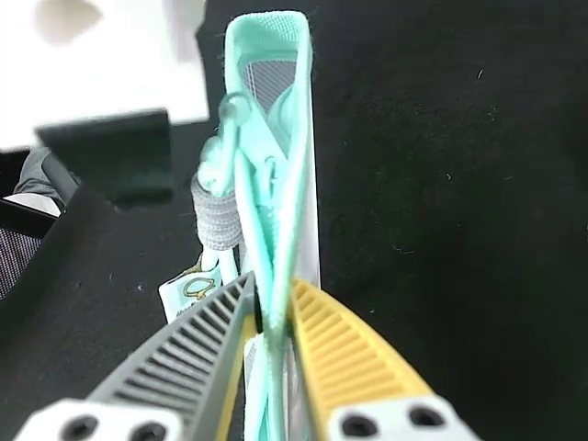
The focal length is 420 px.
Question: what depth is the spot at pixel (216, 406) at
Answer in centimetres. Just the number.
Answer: 8.6

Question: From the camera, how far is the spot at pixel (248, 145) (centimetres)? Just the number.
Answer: 13.5

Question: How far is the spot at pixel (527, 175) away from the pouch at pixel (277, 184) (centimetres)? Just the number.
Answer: 20.2

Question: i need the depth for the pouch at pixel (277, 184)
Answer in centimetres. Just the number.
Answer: 13.0

